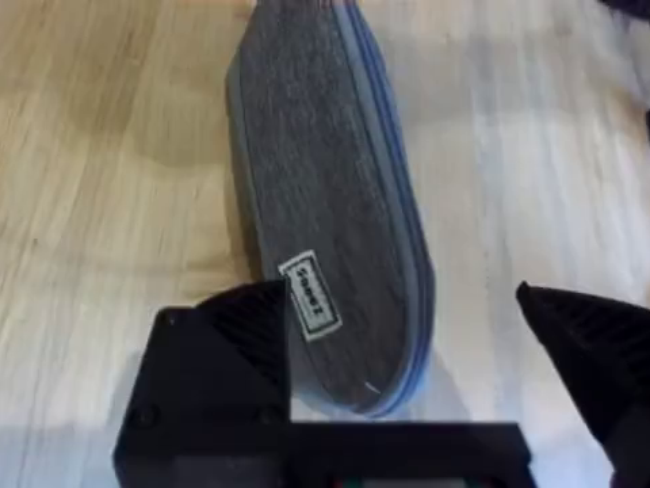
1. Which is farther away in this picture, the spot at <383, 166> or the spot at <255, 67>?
spot at <255, 67>
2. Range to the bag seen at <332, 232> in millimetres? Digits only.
217
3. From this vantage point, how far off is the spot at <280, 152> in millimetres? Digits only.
235
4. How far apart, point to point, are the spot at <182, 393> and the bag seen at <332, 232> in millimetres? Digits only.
120
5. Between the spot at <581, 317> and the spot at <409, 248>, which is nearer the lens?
spot at <581, 317>
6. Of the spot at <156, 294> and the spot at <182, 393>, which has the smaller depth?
spot at <182, 393>
